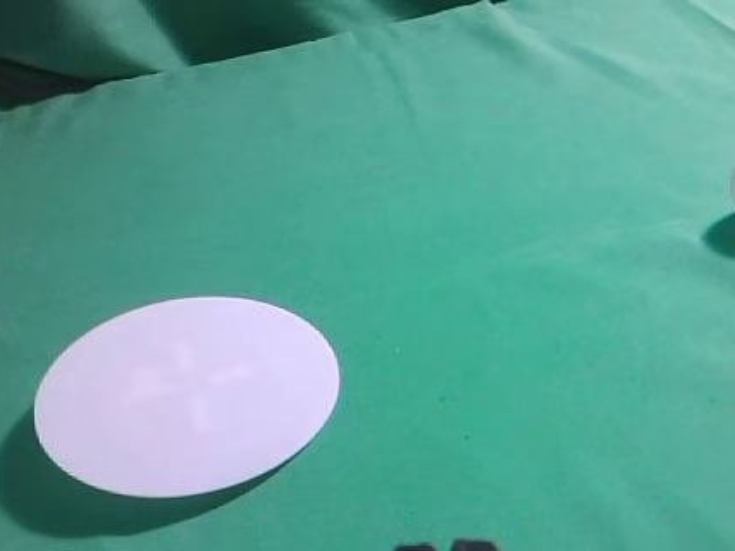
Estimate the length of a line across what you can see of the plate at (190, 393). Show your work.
Physical size ~ 11.8 cm
Edges: (35, 420), (339, 373)
Size in pixels = sqrt((339 - 35)**2 + (420 - 373)**2) = 308 px
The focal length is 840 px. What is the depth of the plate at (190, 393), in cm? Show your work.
Depth = focal length * physical size / size in pixels = 840 * 11.8 / 308 = 32.2 cm
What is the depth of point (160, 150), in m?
0.54
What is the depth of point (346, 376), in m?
0.35
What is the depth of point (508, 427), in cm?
31.3
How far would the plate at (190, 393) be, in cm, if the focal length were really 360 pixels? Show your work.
Depth = focal length * physical size / size in pixels = 360 * 11.8 / 308 = 13.8 cm
